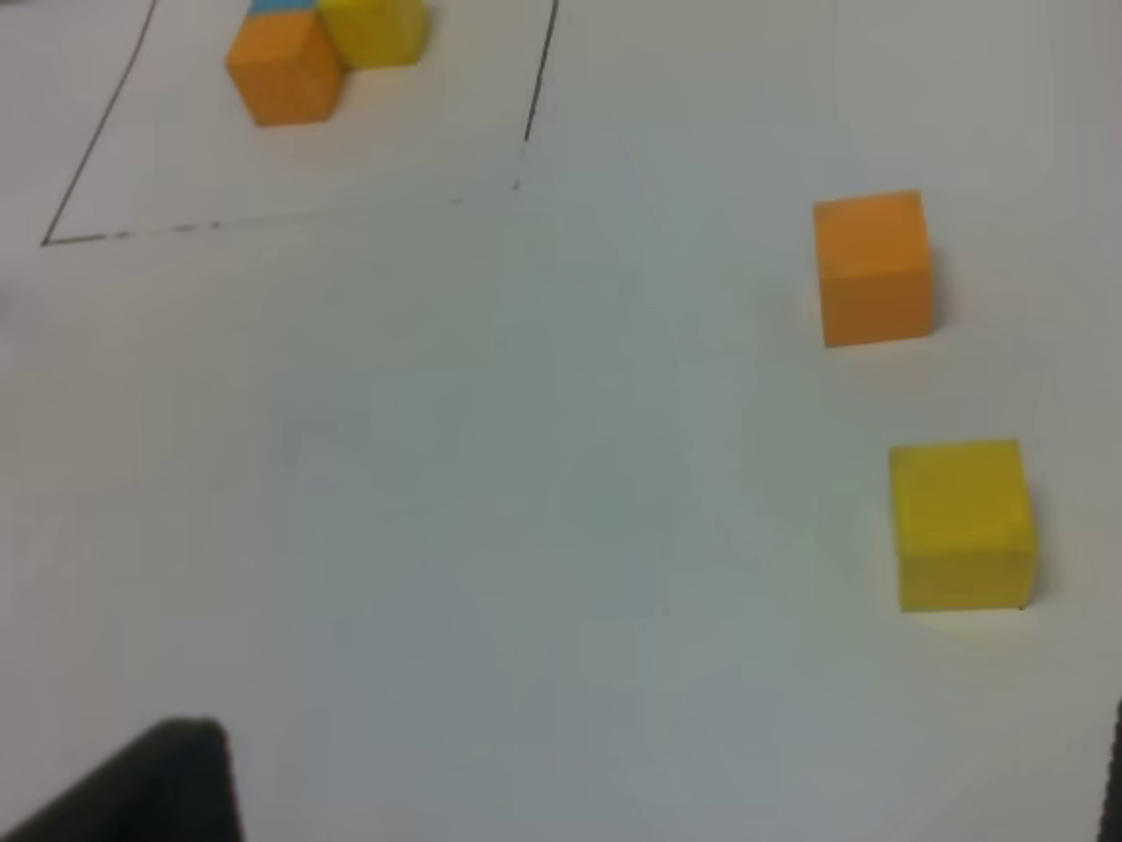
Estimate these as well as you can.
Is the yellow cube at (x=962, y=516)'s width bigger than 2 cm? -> Yes
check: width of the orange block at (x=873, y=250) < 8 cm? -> Yes
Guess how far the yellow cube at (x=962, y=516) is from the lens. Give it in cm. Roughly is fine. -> The yellow cube at (x=962, y=516) lies at roughly 36 cm from the camera.
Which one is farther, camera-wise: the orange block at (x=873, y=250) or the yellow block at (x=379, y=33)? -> Of the orange block at (x=873, y=250) and the yellow block at (x=379, y=33), the one farther from the camera is the yellow block.
